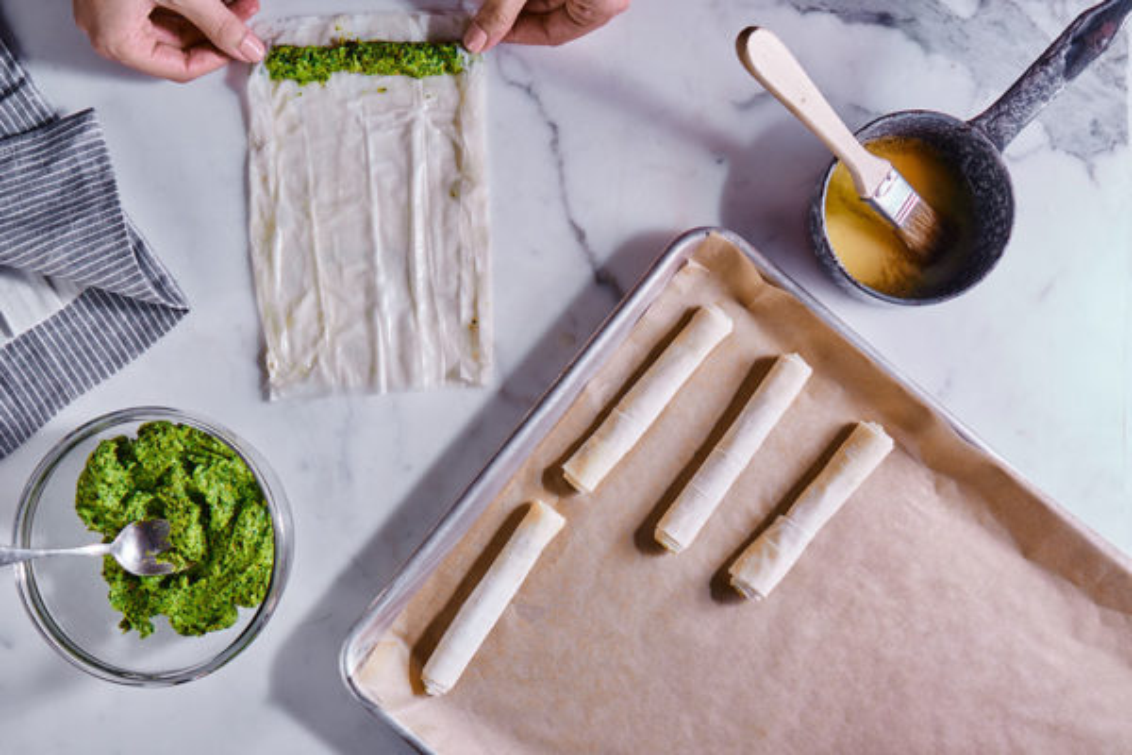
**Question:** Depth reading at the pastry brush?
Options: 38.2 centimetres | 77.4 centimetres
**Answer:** 77.4 centimetres

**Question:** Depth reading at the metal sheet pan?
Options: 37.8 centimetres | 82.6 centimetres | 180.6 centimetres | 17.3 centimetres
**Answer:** 82.6 centimetres

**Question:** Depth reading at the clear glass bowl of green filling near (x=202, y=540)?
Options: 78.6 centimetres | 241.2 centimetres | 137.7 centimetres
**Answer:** 78.6 centimetres

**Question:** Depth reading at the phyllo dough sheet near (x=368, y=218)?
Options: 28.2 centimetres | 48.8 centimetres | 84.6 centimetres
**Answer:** 84.6 centimetres

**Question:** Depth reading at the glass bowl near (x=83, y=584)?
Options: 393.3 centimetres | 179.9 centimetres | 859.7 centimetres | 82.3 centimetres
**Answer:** 82.3 centimetres

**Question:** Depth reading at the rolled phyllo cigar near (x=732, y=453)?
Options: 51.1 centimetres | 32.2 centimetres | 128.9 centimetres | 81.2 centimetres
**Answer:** 81.2 centimetres

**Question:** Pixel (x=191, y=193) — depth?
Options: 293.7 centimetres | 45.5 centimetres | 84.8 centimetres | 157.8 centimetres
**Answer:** 84.8 centimetres

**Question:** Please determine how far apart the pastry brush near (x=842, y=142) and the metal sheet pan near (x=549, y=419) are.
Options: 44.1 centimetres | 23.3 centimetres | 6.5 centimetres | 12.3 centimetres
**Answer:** 23.3 centimetres

